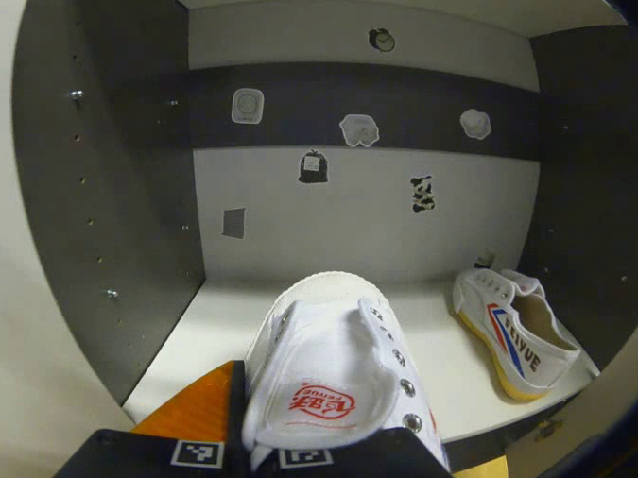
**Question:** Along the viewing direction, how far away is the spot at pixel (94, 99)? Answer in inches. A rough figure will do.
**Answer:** Maybe 5 inches.

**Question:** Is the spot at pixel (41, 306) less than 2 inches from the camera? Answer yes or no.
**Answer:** No

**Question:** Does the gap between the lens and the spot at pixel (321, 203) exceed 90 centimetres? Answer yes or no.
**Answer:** No

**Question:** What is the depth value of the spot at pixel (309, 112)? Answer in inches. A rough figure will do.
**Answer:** Depth: 13 inches.

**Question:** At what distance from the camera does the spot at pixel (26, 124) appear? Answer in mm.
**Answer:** 80 millimetres.

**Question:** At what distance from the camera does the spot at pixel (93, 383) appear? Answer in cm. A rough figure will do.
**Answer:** It's roughly 13 centimetres from the lens.

